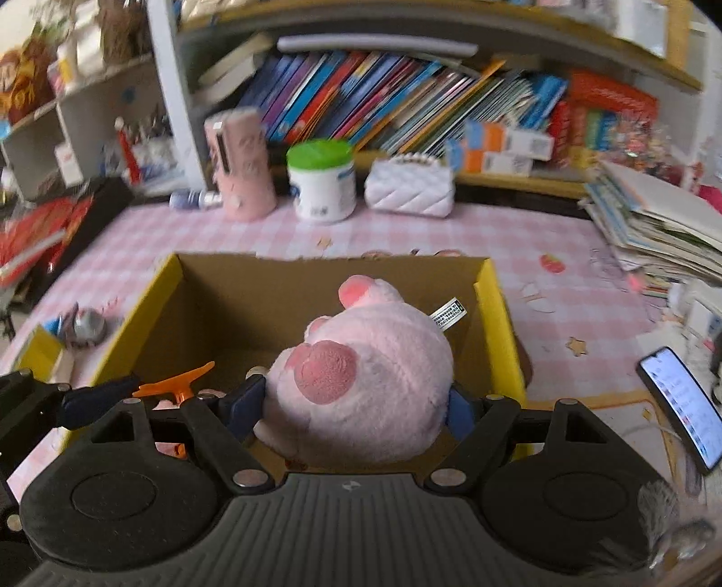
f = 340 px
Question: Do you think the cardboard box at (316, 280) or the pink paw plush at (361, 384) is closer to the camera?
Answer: the pink paw plush

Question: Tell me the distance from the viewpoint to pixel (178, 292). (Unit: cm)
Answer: 23.9 centimeters

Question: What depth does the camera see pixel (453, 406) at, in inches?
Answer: 4.3 inches

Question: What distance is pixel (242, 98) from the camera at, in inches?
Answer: 19.9 inches

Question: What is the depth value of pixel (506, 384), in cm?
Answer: 15.6 centimeters

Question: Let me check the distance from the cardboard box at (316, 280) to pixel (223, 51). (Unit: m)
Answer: 0.535 meters

